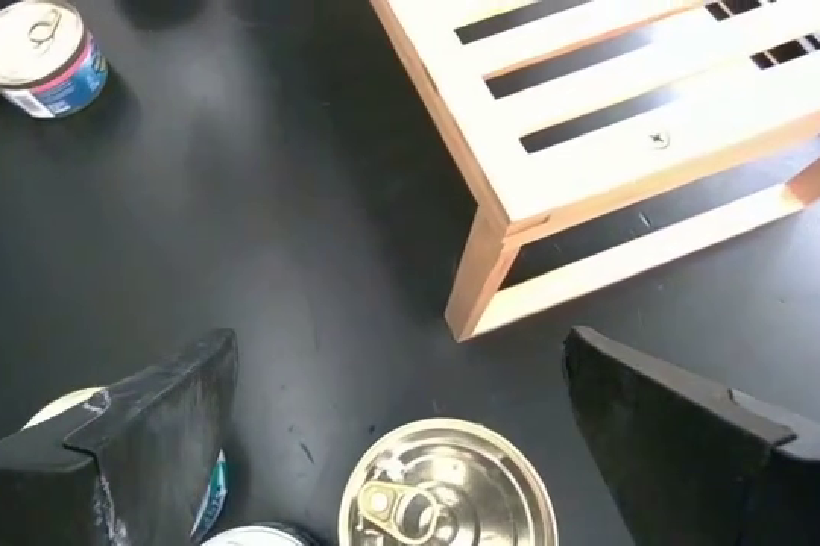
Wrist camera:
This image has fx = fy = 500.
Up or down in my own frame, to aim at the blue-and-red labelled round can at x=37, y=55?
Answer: up
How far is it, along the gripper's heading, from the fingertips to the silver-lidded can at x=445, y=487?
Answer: 5.8 cm
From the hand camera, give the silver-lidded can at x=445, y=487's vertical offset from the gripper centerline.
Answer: down by 9.6 cm
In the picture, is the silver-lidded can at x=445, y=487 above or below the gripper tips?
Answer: below
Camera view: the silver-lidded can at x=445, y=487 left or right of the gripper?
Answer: right
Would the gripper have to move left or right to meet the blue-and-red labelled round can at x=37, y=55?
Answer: left
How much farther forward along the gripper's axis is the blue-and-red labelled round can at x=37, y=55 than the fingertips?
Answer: 30.7 cm
